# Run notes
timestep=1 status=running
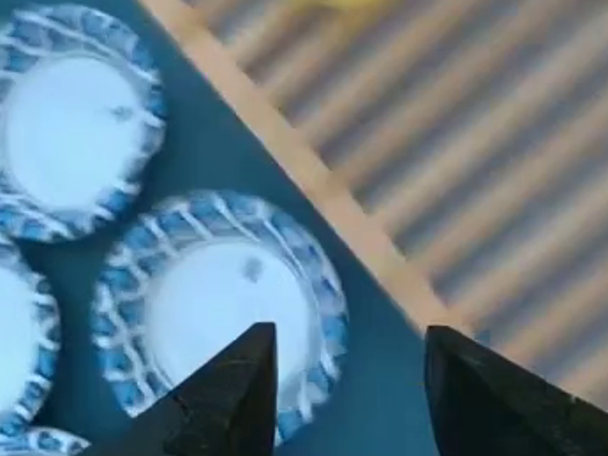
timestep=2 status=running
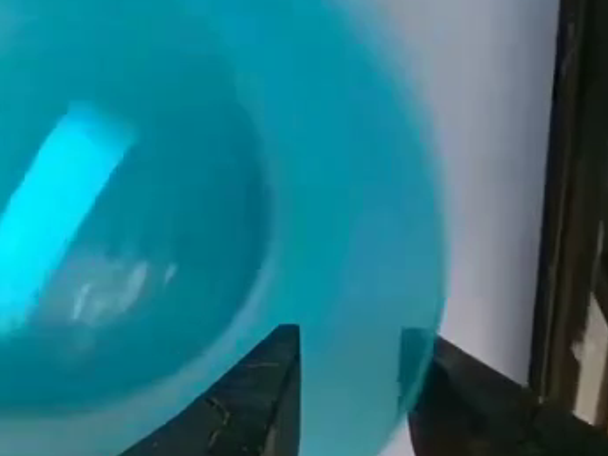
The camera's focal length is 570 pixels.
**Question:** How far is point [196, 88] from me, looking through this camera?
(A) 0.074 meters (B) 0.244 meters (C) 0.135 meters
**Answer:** (C)

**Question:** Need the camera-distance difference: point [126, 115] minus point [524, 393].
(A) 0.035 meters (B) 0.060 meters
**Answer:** (B)

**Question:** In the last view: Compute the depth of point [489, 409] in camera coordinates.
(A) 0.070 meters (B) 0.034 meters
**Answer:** (A)

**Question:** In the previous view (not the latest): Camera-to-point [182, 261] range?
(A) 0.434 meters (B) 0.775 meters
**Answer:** (A)

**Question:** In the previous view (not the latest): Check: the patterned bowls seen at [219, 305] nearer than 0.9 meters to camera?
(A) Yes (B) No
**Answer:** (A)

